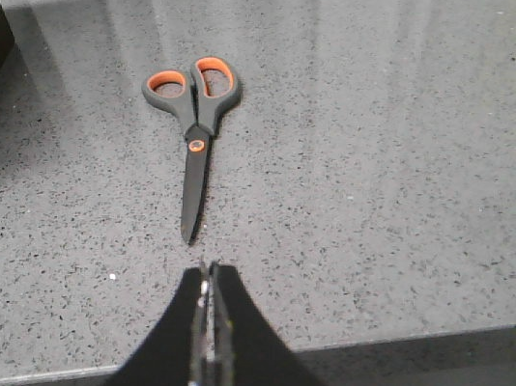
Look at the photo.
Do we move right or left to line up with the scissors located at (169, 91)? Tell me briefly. Measured against the claw, the scissors located at (169, 91) lies left.
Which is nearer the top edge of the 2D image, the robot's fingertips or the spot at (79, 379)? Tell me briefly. The robot's fingertips are closer to the top edge than the spot at (79, 379).
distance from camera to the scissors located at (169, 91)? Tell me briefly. The scissors located at (169, 91) appears at a camera distance of 396 mm.
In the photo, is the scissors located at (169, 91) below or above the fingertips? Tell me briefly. The scissors located at (169, 91) appears above the fingertips in the photo.
